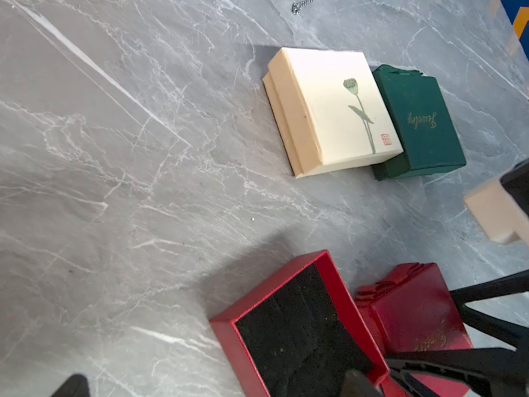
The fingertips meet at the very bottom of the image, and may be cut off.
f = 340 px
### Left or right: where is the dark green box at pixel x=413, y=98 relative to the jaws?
Right.

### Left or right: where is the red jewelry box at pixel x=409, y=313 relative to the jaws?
Right.

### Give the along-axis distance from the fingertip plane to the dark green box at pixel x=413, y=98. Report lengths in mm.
Roughly 241 mm.

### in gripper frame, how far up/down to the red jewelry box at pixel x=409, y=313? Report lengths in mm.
Down: 91 mm.

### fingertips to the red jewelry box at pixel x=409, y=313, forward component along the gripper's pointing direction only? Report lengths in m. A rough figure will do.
Roughly 0.12 m.

